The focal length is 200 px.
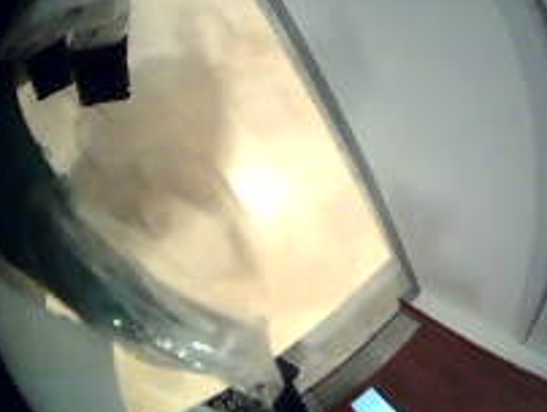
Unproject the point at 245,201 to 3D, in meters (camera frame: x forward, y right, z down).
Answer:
(0.145, -0.020, -0.003)

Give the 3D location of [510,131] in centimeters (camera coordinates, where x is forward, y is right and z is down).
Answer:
(23.2, 52.0, -17.0)

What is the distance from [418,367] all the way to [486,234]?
0.986 meters

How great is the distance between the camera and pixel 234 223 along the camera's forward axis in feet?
0.479

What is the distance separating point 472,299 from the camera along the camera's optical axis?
2.175 ft

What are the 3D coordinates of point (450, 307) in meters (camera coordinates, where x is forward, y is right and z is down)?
(0.881, 1.066, 0.686)

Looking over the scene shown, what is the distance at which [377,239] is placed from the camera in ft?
0.584

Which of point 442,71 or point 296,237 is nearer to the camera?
point 296,237

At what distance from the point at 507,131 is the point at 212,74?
0.583 m

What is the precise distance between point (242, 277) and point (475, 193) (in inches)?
27.16

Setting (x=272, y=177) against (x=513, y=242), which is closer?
(x=272, y=177)

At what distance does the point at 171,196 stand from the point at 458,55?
1.913 ft

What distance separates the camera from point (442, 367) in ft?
2.299

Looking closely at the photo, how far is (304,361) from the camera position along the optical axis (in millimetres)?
1106

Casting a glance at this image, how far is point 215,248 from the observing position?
14.6 cm

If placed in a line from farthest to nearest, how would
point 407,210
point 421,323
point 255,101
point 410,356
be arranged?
point 421,323, point 410,356, point 407,210, point 255,101

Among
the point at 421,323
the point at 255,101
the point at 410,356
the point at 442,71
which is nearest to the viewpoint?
the point at 255,101

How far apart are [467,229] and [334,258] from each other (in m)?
0.728

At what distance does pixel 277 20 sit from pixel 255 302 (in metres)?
1.126

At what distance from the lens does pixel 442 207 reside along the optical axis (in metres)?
0.589

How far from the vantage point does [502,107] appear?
0.733 ft

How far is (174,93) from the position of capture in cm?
12.2

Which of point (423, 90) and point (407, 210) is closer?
point (423, 90)
